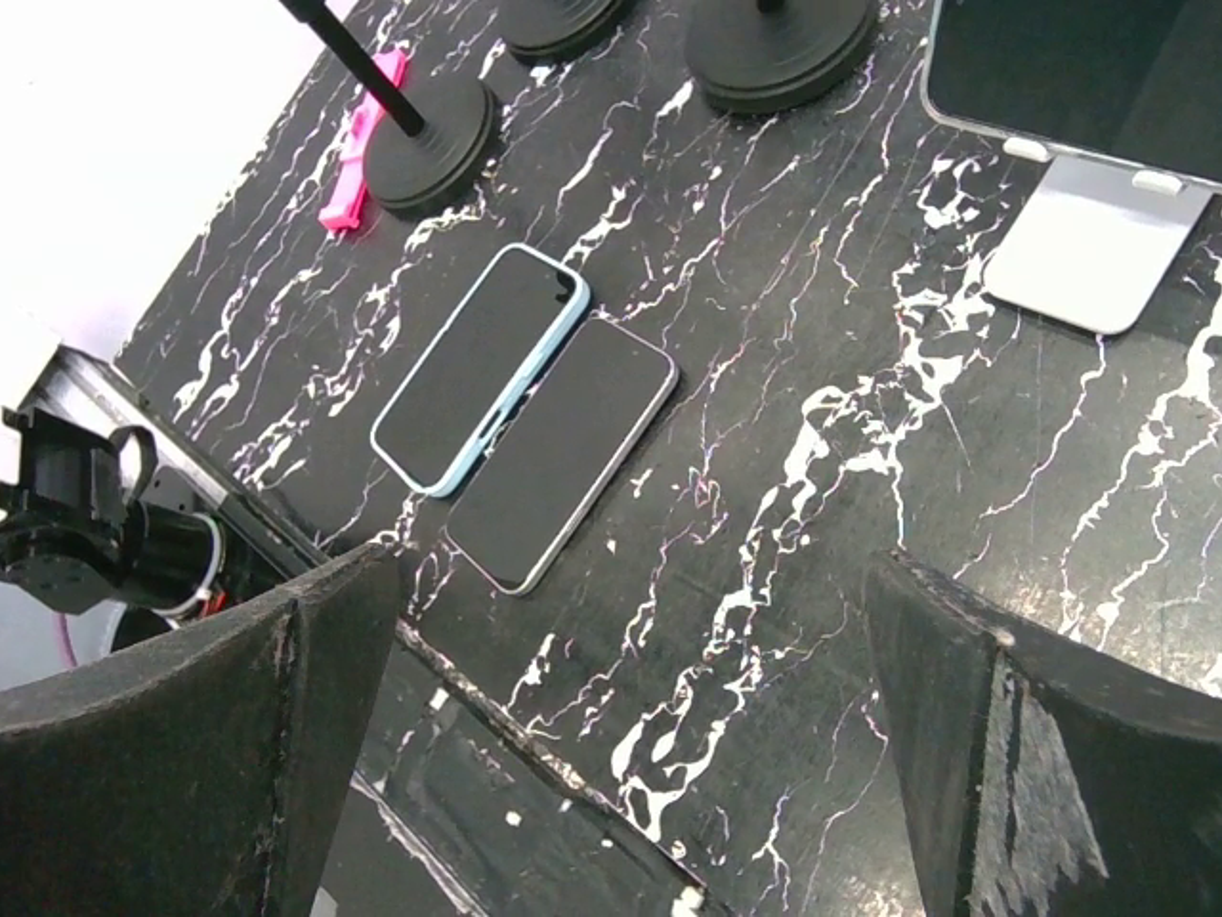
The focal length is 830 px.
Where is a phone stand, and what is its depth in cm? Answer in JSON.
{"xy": [772, 48], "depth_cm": 46.4}
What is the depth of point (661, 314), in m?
0.45
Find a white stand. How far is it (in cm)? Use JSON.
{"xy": [1104, 224], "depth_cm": 35.4}
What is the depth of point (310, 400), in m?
0.55
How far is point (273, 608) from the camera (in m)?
0.11
